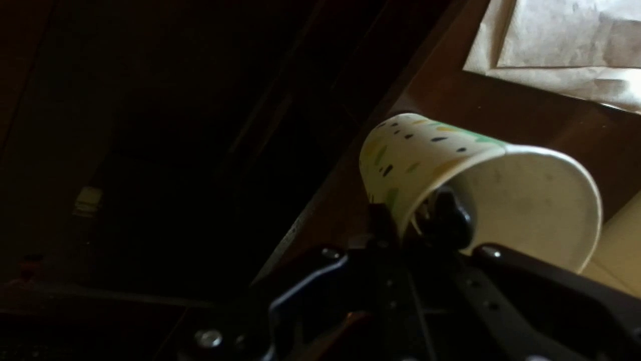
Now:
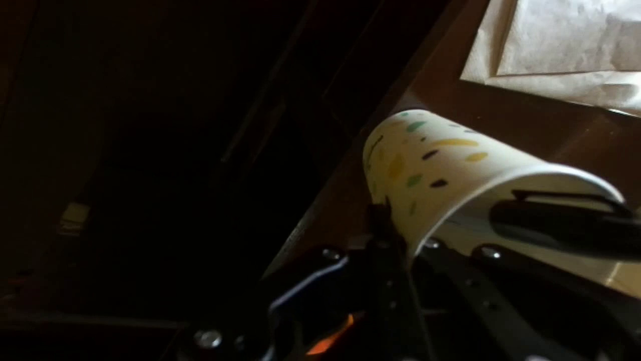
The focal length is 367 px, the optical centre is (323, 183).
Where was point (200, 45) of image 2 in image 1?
[211, 38]
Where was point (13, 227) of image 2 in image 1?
[23, 212]
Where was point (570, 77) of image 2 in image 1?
[565, 72]
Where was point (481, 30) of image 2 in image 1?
[483, 24]
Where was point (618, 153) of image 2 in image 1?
[610, 146]
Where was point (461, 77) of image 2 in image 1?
[464, 68]
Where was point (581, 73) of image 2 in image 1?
[575, 68]
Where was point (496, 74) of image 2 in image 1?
[496, 66]
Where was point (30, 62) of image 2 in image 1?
[46, 51]
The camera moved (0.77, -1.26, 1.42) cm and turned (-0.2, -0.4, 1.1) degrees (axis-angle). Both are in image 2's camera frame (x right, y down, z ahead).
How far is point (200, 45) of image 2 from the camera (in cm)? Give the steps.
Match in image 1: (211, 38)
Lens distortion: small
With the camera's turn undone = (211, 38) rotated by (0.2, 0.4, -1.1) degrees = (211, 39)
Shift in x = 211 − 200 = 11 px
Pixels from centre = 211 − 323 = -112 px
Depth = (focal length × move right − pixels from centre × move ahead) / shift = (367 × 0.77 − (-112) × 1.42) / 11 = (282.59 − (-159.04)) / 11 = 441.63 / 11 = 40.1 cm
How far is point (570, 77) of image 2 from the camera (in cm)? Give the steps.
Match in image 1: (565, 72)
Lens distortion: small
With the camera's turn undone = (565, 72) rotated by (0.2, 0.4, -1.1) degrees = (567, 65)
Shift in y = 65 − 77 = -12 px
Pixels from centre = 65 − 183 = -118 px
Depth = (focal length × move down − pixels from centre × move ahead) / shift = (367 × (-1.26) − (-118) × 1.42) / (-12) = (-462.42 − (-167.56)) / (-12) = -294.86 / (-12) = 24.6 cm
